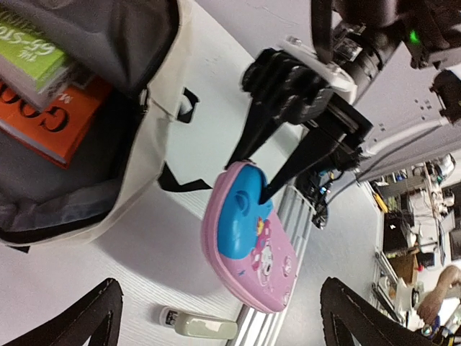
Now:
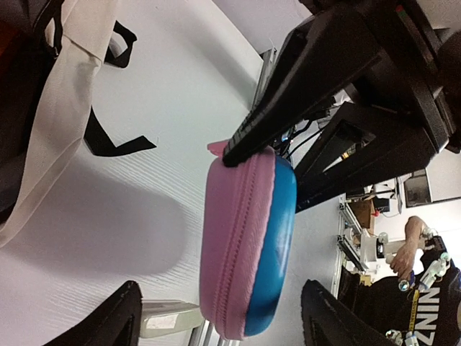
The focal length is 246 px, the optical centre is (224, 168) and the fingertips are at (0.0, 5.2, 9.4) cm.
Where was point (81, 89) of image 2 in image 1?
[159, 138]
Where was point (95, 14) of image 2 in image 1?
[169, 81]
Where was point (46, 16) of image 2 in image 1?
[142, 86]
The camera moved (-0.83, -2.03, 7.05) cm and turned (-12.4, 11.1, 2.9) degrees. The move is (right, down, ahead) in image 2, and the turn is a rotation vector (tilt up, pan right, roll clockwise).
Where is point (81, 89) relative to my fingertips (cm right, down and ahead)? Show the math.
Match in image 1: (159, 138)
Lens distortion: too large to triangulate
Depth by eye ≈ 17.8 cm
Right of the camera ≈ -12.2 cm
Down from the camera ≈ -6.7 cm
Offset = (right, down, depth) - fingertips = (-12.2, -6.7, 17.8) - (0.0, 5.2, 9.4) = (-12.2, -11.9, 8.4) cm
Between the fingers? no
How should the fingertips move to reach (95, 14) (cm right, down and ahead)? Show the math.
Match in image 1: (169, 81)
Lens distortion: too large to triangulate
Depth by eye ≈ 18.7 cm
Right of the camera ≈ -12.8 cm
Down from the camera ≈ -15.3 cm
Offset = (right, down, depth) - fingertips = (-12.8, -15.3, 18.7) - (0.0, 5.2, 9.4) = (-12.8, -20.5, 9.3) cm
Between the fingers? no
